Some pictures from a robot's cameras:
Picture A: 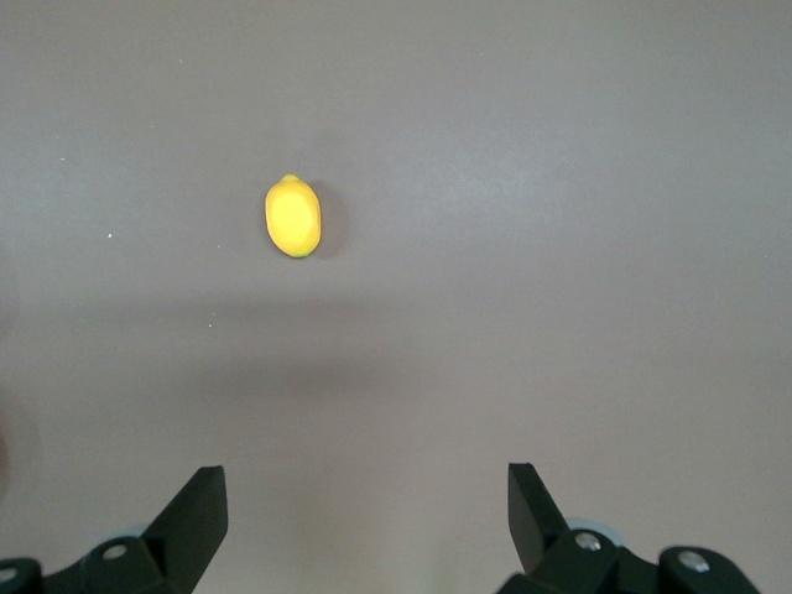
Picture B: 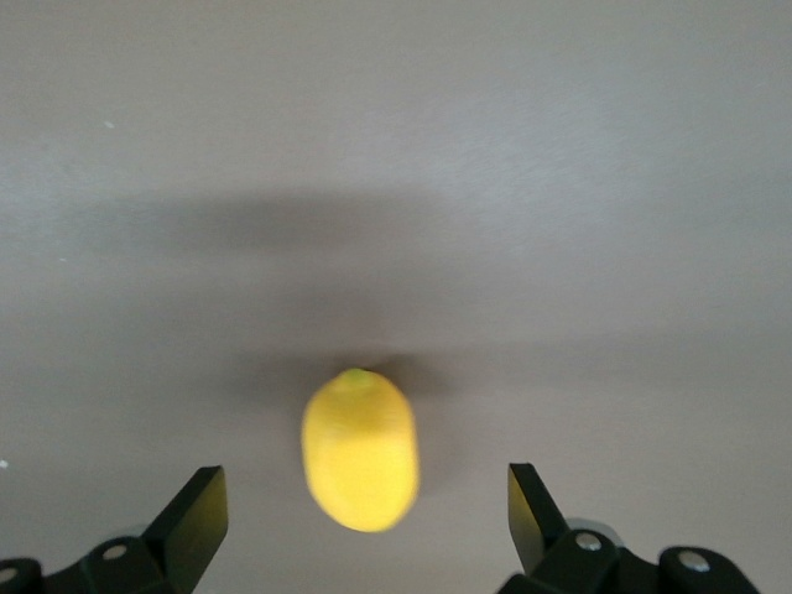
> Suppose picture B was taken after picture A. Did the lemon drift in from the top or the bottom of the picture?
The top.
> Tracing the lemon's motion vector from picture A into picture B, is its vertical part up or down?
Down.
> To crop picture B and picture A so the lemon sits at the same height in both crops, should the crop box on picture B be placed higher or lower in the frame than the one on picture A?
Lower.
